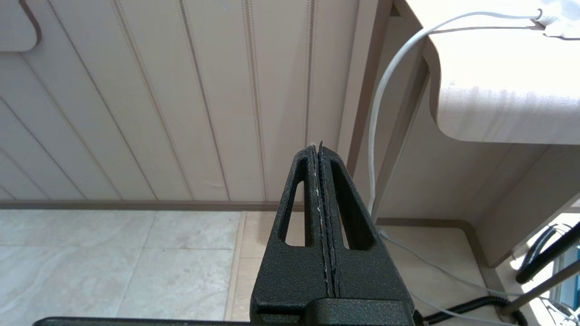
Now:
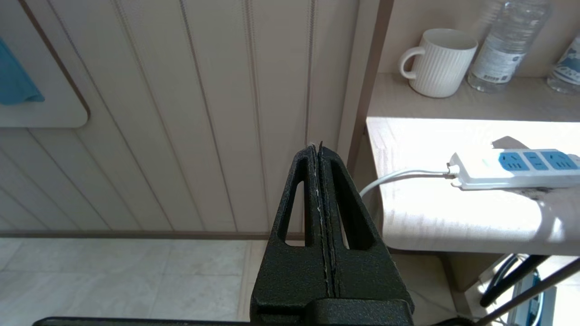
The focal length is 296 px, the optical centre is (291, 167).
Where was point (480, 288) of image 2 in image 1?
[513, 263]
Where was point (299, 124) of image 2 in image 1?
[301, 48]
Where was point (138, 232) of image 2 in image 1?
[117, 201]
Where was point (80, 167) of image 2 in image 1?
[39, 112]
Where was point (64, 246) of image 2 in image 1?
[31, 218]
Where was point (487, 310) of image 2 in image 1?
[523, 289]
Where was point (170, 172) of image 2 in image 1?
[147, 119]
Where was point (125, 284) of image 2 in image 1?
[99, 258]
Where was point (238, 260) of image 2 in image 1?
[230, 232]
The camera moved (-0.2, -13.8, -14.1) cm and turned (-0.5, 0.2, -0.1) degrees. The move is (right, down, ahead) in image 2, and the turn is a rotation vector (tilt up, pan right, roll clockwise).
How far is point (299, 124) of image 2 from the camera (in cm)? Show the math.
Same point in image 1: (301, 48)
Lens distortion: small
Corrected for the turn = (301, 48) rotated by (0.5, -0.2, 0.1) degrees = (300, 45)
Shift in y = 45 - 124 = -79 px
Pixels from centre = 45 - 167 = -122 px
Depth = (focal length × move down - pixels from centre × move ahead) / shift = (296 × (-13.8) - (-122) × (-14.1)) / (-79) = (-4084.8 - 1720.2) / (-79) = -5805 / (-79) = 73.5 cm
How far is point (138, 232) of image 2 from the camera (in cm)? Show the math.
Same point in image 1: (117, 201)
Lens distortion: small
Corrected for the turn = (117, 201) rotated by (0.5, -0.2, 0.1) degrees = (116, 198)
Shift in y = 198 - 232 = -34 px
Pixels from centre = 198 - 167 = 31 px
Depth = (focal length × move down - pixels from centre × move ahead) / shift = (296 × (-13.8) - 31 × (-14.1)) / (-34) = (-4084.8 - (-437.1)) / (-34) = -3647.7 / (-34) = 107.3 cm
